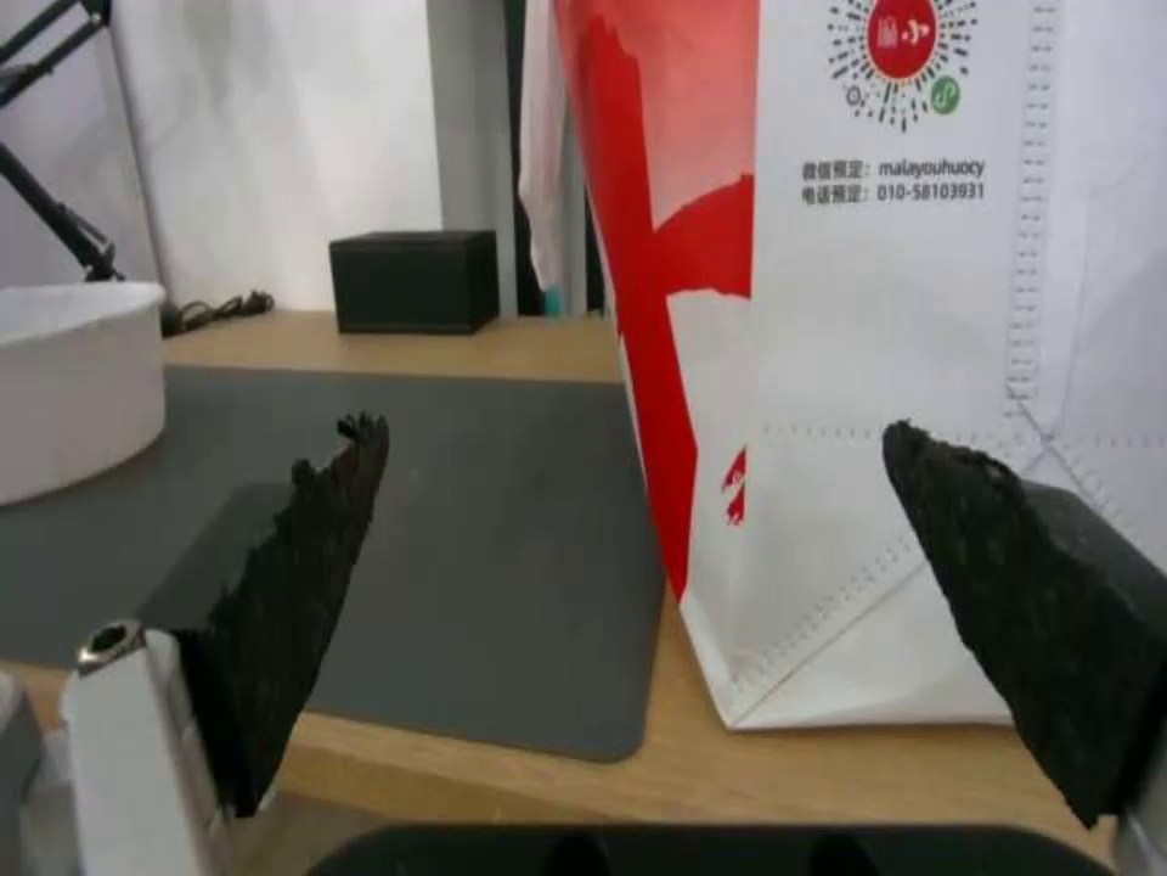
### Whats the length of the black box
(1) 352 mm (2) 224 mm
(2) 224 mm

### Where along the depth axis is the black box, counting from the camera?
(1) 459 mm (2) 793 mm
(2) 793 mm

### What's the range from the camera to the white bowl?
(1) 218 mm (2) 454 mm
(2) 454 mm

